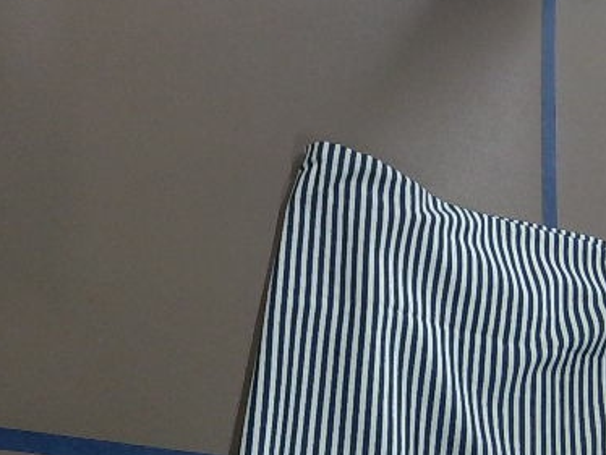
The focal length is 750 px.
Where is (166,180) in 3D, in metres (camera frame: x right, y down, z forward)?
(-0.074, -0.025, 0.408)

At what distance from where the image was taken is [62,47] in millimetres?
418

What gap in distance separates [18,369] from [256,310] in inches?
4.80

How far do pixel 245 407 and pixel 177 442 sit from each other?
0.125 ft

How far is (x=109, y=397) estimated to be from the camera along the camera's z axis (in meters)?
0.363

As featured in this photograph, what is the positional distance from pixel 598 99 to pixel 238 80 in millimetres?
235

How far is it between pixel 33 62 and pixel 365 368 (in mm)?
244

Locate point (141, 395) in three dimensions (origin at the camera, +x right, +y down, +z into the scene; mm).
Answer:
(-80, 83, 368)

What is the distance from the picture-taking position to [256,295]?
1.312 feet

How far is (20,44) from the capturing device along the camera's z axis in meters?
0.413

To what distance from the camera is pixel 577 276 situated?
446mm

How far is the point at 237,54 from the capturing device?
444 mm

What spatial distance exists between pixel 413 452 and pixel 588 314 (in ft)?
0.436

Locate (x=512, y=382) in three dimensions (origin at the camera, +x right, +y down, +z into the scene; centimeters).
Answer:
(11.5, 8.6, 41.6)

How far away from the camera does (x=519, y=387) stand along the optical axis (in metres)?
0.416

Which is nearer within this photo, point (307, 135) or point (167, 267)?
point (167, 267)

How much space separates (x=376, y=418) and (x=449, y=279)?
3.59 inches

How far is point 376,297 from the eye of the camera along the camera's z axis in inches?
16.06

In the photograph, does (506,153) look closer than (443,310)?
No

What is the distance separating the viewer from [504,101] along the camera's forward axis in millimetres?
479

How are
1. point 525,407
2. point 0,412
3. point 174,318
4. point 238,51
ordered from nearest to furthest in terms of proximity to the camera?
1. point 0,412
2. point 174,318
3. point 525,407
4. point 238,51

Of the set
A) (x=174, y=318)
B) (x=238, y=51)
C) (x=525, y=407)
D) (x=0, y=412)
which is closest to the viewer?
(x=0, y=412)

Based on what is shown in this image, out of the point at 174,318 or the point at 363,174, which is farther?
the point at 363,174
